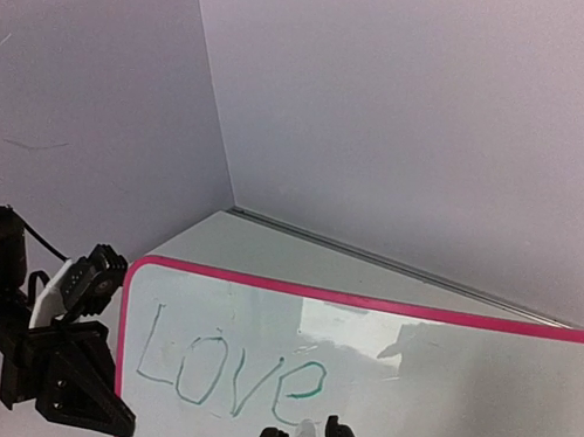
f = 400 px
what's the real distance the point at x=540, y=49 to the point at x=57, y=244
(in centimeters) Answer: 76.6 centimeters
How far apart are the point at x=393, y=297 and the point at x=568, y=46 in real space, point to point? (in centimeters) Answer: 40.6 centimeters
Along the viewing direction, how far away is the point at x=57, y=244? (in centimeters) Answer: 62.1 centimeters
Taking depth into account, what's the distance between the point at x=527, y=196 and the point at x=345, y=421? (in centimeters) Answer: 40.7 centimeters
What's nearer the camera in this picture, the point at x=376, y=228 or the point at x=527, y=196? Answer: the point at x=527, y=196
